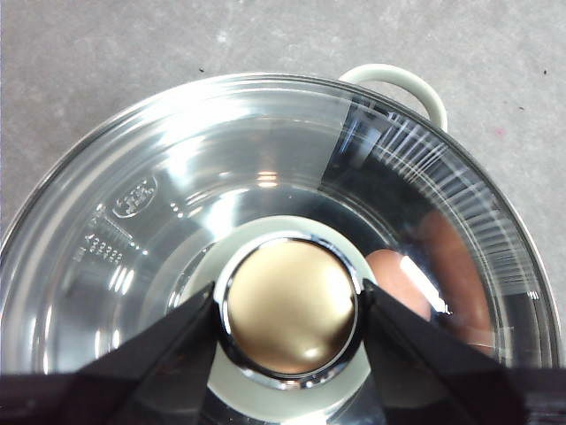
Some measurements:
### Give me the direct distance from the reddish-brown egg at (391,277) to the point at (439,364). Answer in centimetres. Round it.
It comes to 16 centimetres.

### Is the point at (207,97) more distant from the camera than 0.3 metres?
no

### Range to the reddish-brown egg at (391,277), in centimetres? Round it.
It's about 24 centimetres away.

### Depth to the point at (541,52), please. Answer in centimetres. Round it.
It's roughly 40 centimetres from the lens.

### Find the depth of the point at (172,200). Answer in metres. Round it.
It's about 0.22 metres away.

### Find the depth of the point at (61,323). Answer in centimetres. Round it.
About 18 centimetres.

